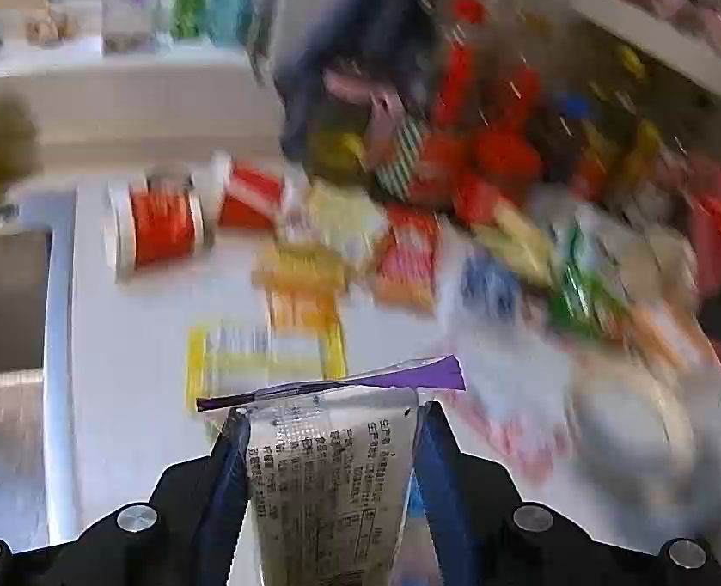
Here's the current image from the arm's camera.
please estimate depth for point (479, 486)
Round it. Its depth is about 9 cm.
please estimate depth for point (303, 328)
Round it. Its depth is about 44 cm.
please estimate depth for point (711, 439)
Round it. Its depth is about 46 cm.
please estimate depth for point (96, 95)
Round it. Its depth is about 50 cm.
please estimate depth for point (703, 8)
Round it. Its depth is about 49 cm.
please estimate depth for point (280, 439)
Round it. Its depth is about 11 cm.
